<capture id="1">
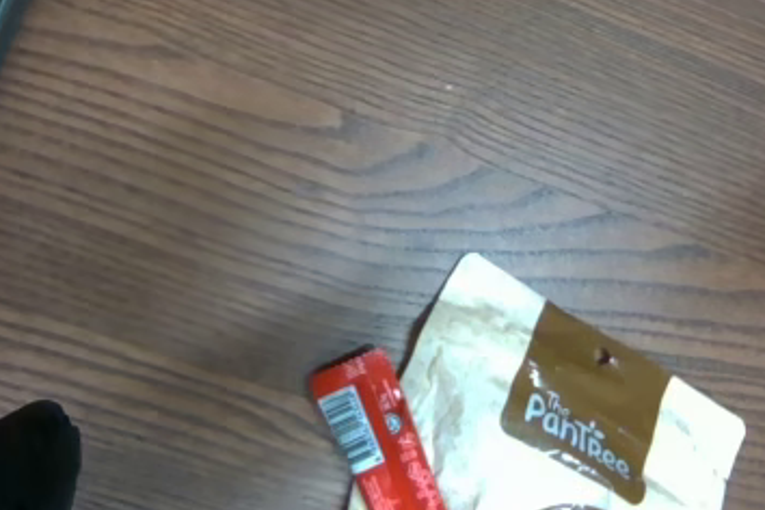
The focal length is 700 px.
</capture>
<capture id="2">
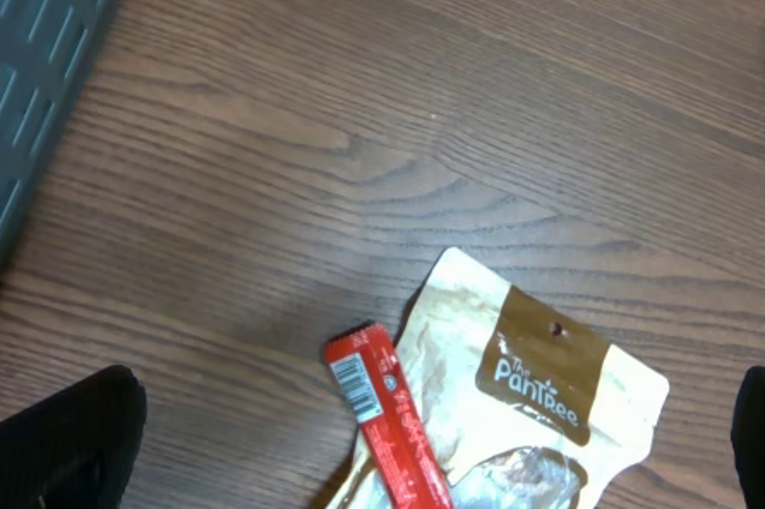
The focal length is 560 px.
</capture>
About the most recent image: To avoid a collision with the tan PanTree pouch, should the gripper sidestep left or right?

left

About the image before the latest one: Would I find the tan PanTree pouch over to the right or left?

right

